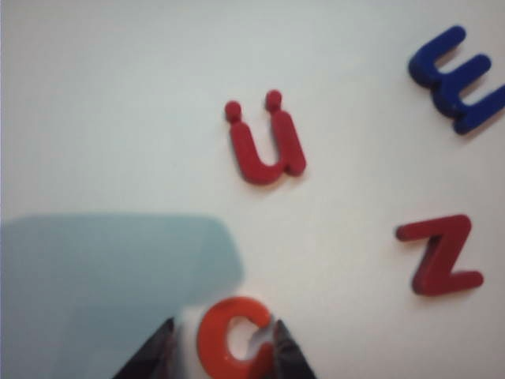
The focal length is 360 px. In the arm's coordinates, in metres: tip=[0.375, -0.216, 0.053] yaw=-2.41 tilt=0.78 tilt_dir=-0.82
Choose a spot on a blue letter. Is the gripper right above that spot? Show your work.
Blue letter: at (461, 79)
Spot straight below the gripper: (228, 329)
Gap right in the image ~ 0.076 m
Gap up in the image ~ 0.083 m
Image right, in the arm's axes = (cos(yaw), sin(yaw)) = (cos(-2.41), sin(-2.41)) = (-0.744, -0.668)
Image up, in the arm's axes = (-sin(yaw), cos(yaw)) = (0.668, -0.744)
Move = gap right * image right + gap up * image up = 0.076 * (-0.744, -0.668) + 0.083 * (0.668, -0.744) = (-0.001, -0.113) m
New position = tip + move = (0.375, -0.216) + (-0.001, -0.113) = (0.374, -0.329) m
Distance to move = sqrt((-0.001)**2 + (-0.113)**2) = 0.113 m
Lined up (within 0.02 m)? 0.113 >= 0.02, so no
